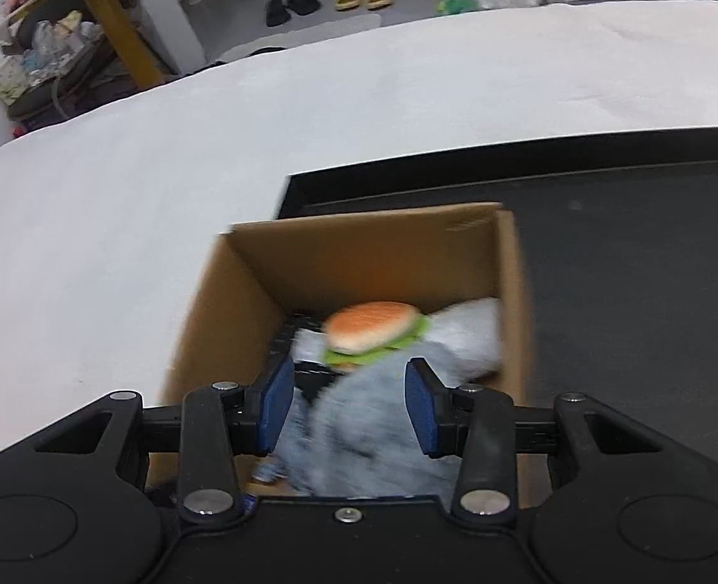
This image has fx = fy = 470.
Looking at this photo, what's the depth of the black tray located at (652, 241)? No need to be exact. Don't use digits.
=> twenty-seven centimetres
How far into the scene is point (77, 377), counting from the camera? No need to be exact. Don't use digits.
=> thirty-five centimetres
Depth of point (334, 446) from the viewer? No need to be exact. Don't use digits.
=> twenty centimetres
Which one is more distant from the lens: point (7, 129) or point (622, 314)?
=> point (7, 129)
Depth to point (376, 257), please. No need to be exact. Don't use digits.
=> twenty-four centimetres
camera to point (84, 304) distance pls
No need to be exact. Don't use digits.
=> forty centimetres
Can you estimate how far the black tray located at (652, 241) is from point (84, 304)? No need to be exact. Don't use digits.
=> forty-eight centimetres
